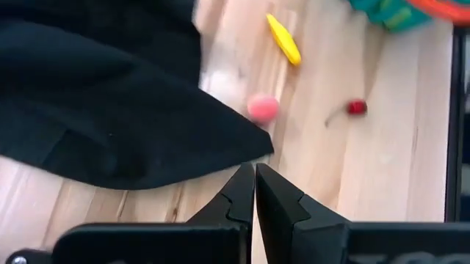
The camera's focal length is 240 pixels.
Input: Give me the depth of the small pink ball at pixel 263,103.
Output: 24.8 cm
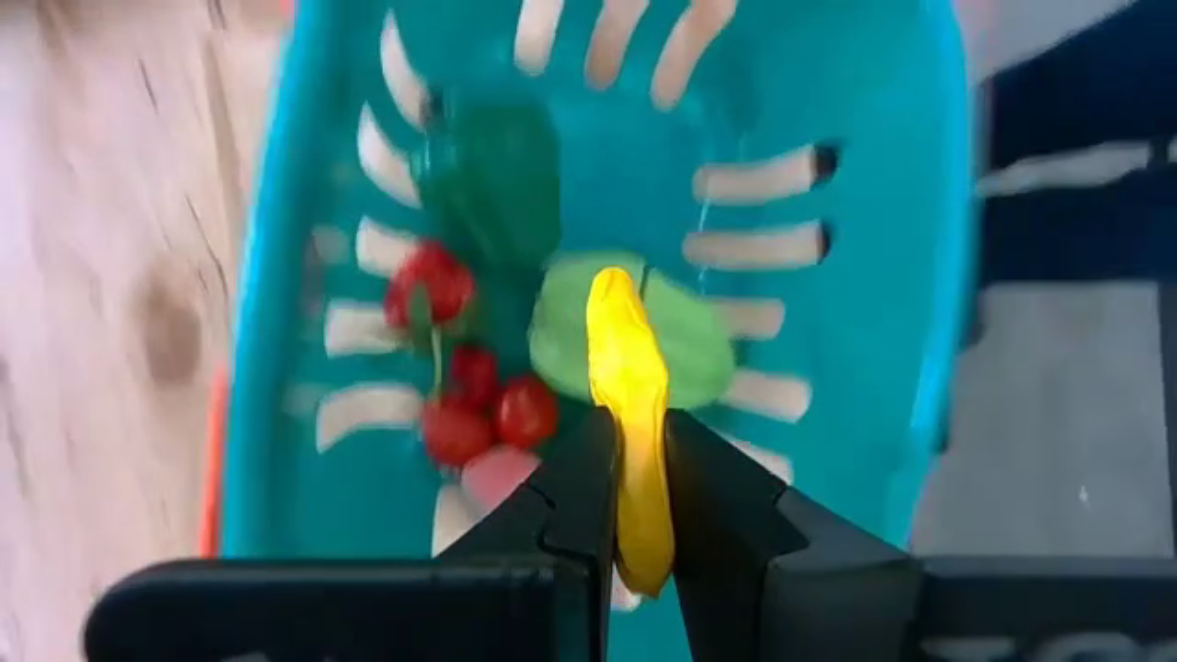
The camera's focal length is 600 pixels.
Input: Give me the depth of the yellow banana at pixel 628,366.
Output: 10.9 cm
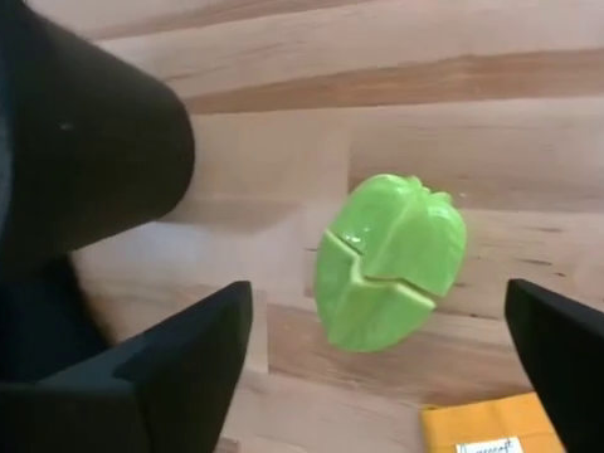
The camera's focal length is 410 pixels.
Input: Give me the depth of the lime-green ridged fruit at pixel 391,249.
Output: 14.5 cm
